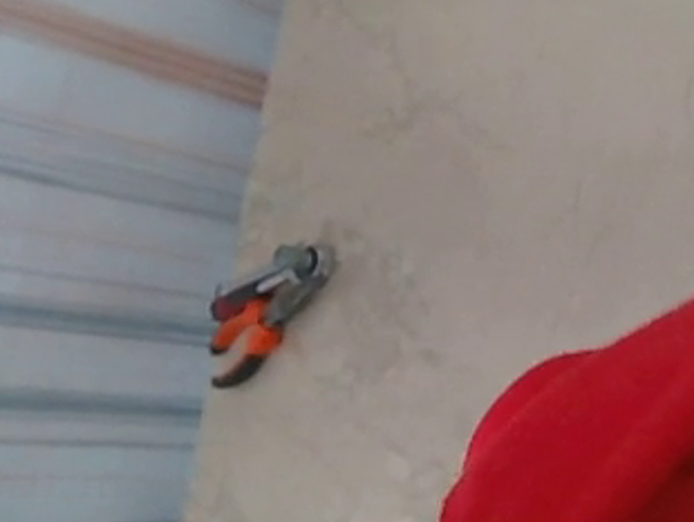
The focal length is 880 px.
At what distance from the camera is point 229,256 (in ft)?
2.730

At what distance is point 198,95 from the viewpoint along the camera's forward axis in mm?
797

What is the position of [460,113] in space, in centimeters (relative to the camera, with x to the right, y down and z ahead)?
(7.1, -9.2, 55.0)

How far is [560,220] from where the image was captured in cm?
46.6

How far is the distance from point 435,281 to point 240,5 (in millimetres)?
382

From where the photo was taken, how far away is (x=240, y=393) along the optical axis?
720mm

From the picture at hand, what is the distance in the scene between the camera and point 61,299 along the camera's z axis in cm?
75.8

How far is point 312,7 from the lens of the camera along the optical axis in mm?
720

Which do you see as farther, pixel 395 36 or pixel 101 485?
pixel 101 485

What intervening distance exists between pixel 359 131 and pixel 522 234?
0.191 meters

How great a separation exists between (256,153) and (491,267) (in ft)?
1.028

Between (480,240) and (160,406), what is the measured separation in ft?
1.342

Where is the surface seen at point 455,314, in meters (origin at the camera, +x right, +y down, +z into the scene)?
(0.066, 0.032, 0.525)

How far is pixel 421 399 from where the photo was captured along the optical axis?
0.539m

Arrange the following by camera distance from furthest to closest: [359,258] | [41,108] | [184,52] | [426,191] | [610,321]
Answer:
[184,52], [41,108], [359,258], [426,191], [610,321]

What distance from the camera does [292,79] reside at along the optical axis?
72.9cm

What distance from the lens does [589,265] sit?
17.54 inches

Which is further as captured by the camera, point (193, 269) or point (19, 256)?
point (193, 269)

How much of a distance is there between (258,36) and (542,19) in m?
0.375

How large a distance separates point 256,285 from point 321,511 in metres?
0.182

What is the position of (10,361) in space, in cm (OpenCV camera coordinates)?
(-26.3, 8.0, 74.4)

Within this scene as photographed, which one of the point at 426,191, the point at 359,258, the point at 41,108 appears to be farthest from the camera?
the point at 41,108
